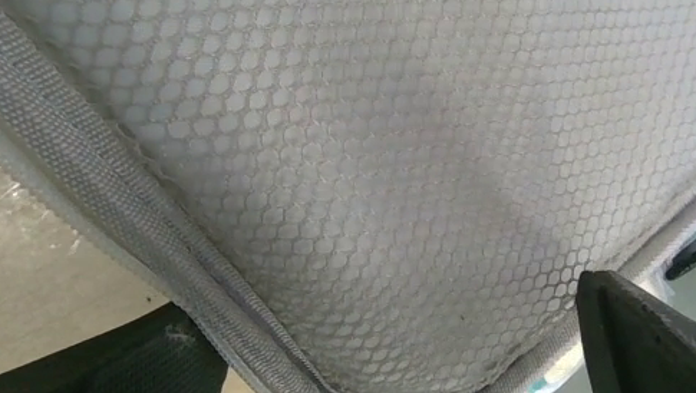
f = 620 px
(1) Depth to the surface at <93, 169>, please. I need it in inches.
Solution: roughly 4.3 inches
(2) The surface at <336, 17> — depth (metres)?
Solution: roughly 0.117 metres
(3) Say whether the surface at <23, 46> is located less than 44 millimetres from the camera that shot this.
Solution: nope
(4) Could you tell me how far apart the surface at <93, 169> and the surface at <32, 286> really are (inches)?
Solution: roughly 3.6 inches
